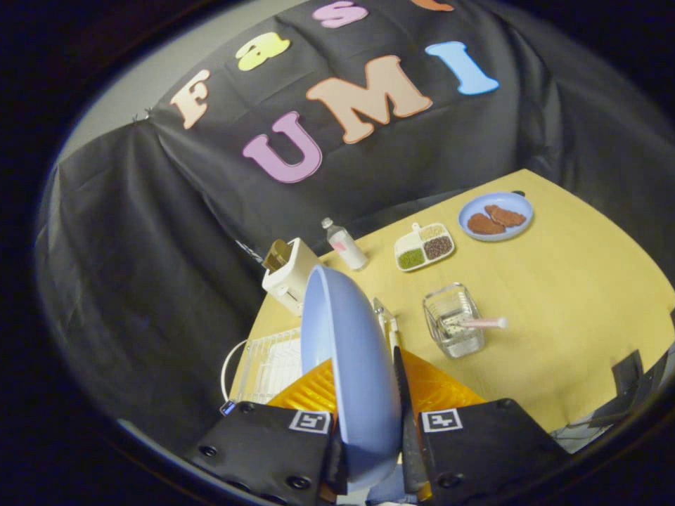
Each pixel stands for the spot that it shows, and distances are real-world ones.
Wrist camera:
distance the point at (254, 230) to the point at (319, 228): 12.2 inches
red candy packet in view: no
